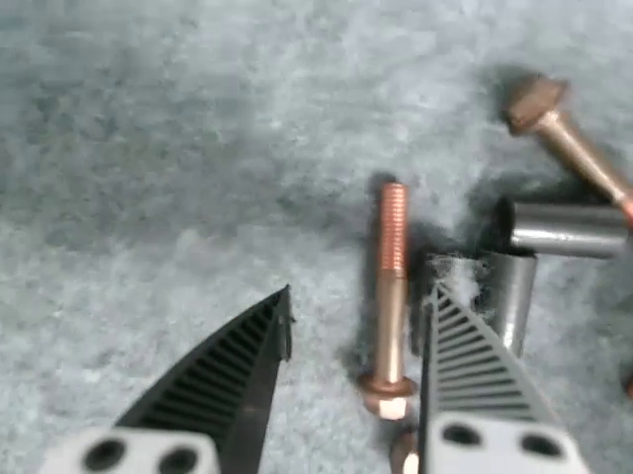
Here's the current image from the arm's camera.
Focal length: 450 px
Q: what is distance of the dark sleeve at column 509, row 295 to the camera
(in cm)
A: roughly 13.3 centimetres
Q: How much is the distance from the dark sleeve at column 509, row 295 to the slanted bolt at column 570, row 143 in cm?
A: roughly 4.8 centimetres
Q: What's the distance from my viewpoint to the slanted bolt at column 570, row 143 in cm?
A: roughly 13.2 centimetres
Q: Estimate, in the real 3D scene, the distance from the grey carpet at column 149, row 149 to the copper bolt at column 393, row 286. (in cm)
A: roughly 8.9 centimetres
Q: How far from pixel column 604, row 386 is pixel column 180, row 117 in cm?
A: roughly 16.7 centimetres
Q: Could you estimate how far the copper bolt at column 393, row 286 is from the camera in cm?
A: roughly 14.0 centimetres
